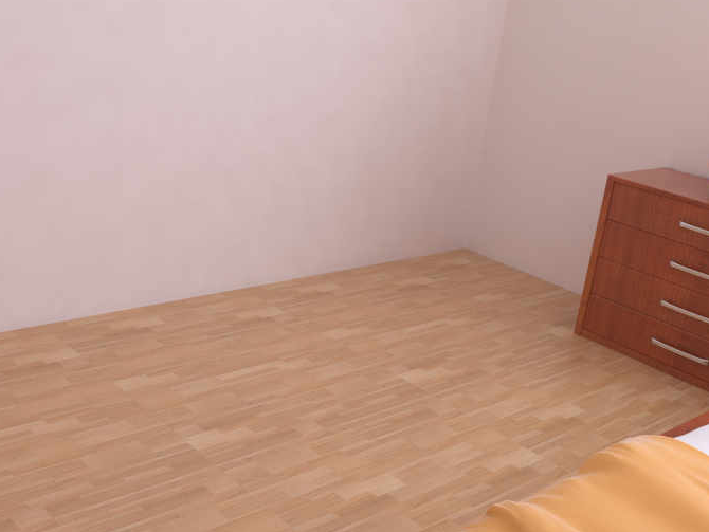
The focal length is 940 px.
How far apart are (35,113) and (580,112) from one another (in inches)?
87.5

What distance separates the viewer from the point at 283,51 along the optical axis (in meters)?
3.32

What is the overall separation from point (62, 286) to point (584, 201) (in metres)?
2.15

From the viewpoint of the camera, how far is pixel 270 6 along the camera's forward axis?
3.22m

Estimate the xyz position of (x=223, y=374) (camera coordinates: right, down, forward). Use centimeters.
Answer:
(-40, 33, 285)

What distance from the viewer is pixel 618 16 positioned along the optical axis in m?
3.73

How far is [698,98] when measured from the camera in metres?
3.54

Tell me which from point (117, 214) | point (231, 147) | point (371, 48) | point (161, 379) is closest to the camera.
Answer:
point (161, 379)

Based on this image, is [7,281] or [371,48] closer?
[7,281]

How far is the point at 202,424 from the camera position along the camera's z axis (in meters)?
2.55

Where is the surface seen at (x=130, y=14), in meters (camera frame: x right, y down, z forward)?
(-0.70, -0.78, 2.86)

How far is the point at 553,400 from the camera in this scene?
3.01 metres

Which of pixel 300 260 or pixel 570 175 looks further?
pixel 570 175

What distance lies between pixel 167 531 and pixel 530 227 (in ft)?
8.24

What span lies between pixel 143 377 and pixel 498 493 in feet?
3.53

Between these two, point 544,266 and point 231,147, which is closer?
point 231,147

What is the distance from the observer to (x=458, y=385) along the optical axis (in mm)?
3013

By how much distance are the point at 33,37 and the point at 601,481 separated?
1.95 meters

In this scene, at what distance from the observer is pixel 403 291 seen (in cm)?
377

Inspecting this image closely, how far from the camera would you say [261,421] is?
2.61 metres

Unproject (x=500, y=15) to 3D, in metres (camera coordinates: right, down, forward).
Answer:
(0.63, -1.09, 4.08)

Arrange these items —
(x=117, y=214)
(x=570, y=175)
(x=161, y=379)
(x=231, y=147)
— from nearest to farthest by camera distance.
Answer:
(x=161, y=379)
(x=117, y=214)
(x=231, y=147)
(x=570, y=175)

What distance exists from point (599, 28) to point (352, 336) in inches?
64.9
